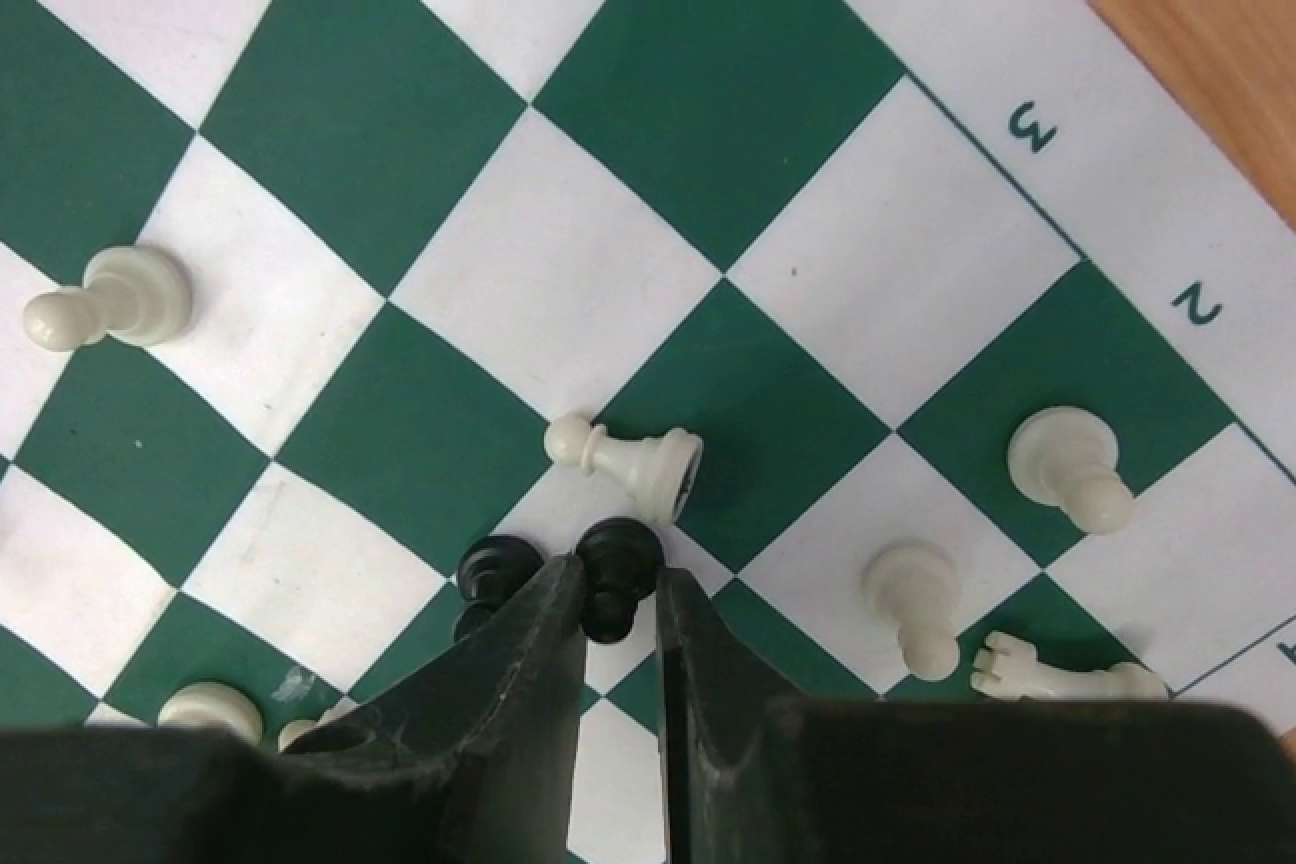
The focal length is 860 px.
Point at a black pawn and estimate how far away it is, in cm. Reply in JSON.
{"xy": [621, 551], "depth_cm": 14.7}
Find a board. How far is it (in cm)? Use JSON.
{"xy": [827, 245], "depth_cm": 12.7}
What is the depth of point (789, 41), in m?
0.116
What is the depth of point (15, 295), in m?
0.142
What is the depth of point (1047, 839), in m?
0.030
